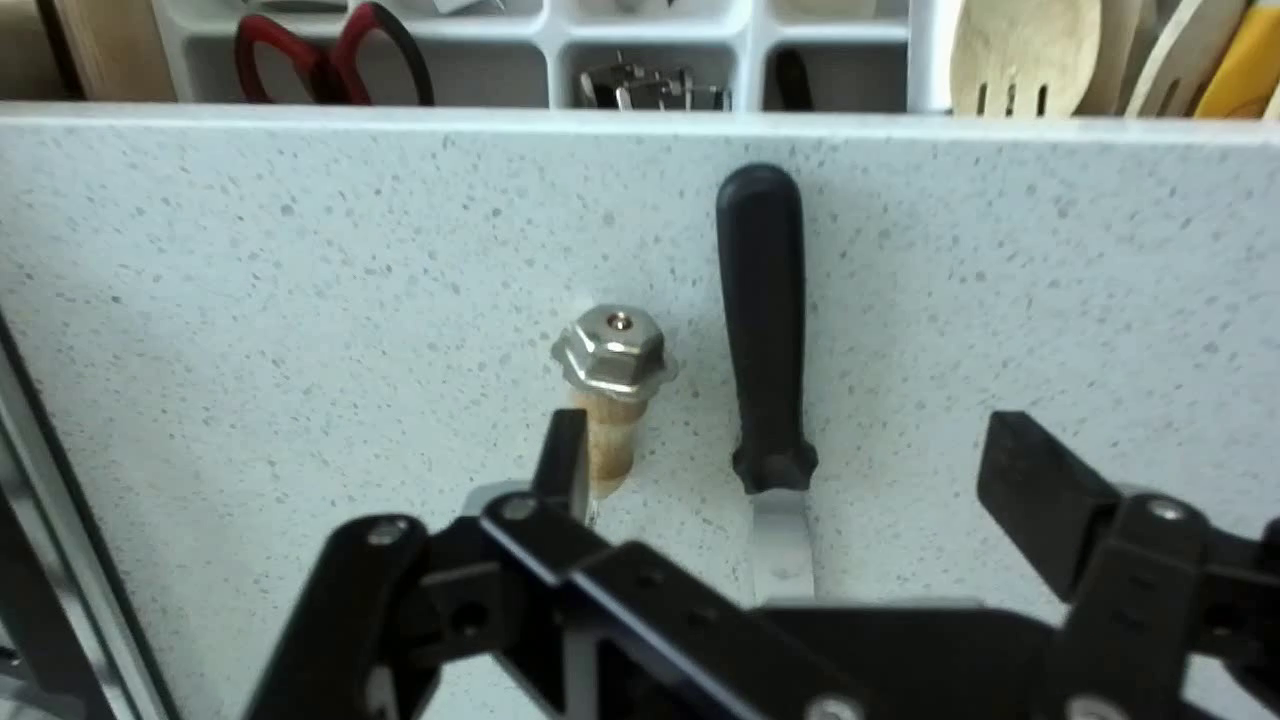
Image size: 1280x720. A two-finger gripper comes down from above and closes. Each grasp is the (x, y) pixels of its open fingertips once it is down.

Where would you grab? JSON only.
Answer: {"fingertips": [[575, 413], [679, 400]]}

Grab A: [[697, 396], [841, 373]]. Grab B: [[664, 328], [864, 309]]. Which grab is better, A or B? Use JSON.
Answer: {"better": "A", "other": "blocked"}

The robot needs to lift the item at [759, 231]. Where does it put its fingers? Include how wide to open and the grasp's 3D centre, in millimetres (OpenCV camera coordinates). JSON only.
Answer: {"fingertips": [[707, 389], [827, 382]], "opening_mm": 47, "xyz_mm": [49, 9, 291]}

